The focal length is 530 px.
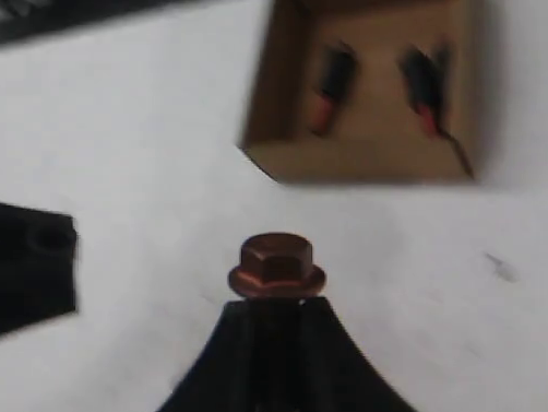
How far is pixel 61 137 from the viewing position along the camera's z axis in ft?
1.89

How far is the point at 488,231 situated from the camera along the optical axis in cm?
32.7

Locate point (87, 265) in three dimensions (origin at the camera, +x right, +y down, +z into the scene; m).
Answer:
(-0.163, 0.051, 0.475)

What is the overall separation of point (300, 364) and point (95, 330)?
0.38 m

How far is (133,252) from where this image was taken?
0.46 meters

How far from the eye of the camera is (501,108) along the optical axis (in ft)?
1.17

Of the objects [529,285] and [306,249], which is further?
[529,285]

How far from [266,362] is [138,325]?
33.9 cm

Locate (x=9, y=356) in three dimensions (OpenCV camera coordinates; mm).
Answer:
(-227, 129, 472)

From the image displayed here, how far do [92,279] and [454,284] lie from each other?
300 mm

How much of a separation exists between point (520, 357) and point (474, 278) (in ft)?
0.16

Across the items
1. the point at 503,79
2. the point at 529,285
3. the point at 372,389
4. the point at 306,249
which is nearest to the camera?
the point at 372,389

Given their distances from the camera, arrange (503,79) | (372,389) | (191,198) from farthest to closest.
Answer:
(191,198) → (503,79) → (372,389)

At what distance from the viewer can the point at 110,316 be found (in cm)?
43.8

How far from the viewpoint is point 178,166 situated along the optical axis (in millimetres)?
475

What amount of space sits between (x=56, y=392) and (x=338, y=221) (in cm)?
26.1

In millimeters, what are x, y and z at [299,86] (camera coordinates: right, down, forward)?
(21, -99, 442)

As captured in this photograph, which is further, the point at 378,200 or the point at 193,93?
the point at 193,93

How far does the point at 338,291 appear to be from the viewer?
1.166 feet

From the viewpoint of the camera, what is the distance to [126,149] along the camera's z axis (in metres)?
0.52

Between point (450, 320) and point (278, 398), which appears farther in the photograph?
point (450, 320)

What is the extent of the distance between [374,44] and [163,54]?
0.24 metres

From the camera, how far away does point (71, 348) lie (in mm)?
443
